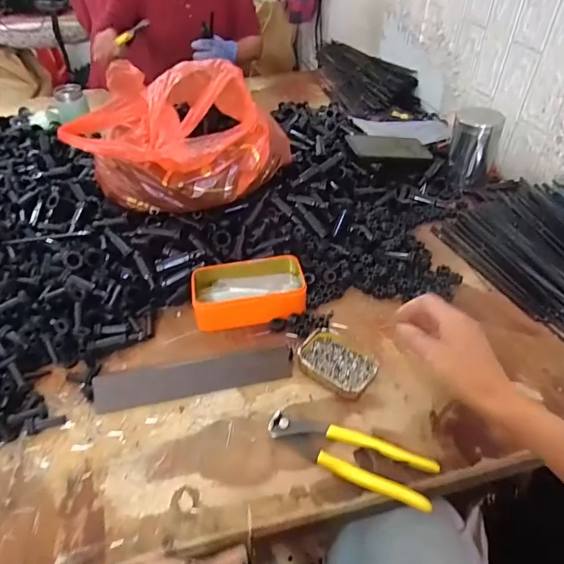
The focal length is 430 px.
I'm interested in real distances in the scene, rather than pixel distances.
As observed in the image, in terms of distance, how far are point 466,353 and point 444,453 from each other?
4.31 inches

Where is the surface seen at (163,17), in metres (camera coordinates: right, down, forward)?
(-0.330, -0.734, 1.197)

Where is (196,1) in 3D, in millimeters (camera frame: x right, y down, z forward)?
(-237, -777, 1195)

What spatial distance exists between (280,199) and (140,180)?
20.4 cm

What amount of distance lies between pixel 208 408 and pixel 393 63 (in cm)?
99.0

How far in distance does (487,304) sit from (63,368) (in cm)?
53.5

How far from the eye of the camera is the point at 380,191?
73.8 centimetres

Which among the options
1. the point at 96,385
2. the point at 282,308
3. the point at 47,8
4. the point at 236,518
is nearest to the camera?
the point at 236,518

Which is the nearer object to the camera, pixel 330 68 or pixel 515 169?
pixel 515 169

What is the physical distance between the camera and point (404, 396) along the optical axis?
48.0cm

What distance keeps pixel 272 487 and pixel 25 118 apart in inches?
36.47

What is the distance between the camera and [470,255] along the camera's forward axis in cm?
63.3

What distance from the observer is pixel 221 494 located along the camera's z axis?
0.413 m

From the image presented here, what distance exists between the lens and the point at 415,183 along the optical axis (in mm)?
764

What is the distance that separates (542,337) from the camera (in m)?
0.525

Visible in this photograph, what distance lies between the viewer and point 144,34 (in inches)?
48.43

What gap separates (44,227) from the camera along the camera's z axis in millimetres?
639

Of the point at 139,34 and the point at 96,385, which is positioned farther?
the point at 139,34

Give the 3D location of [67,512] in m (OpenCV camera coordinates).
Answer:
(-0.200, 0.215, 0.402)

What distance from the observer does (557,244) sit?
59.7cm

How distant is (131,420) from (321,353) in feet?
0.737

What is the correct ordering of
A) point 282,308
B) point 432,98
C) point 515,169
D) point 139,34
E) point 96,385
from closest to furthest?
point 96,385 → point 282,308 → point 515,169 → point 432,98 → point 139,34

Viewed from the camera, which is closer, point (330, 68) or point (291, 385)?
point (291, 385)
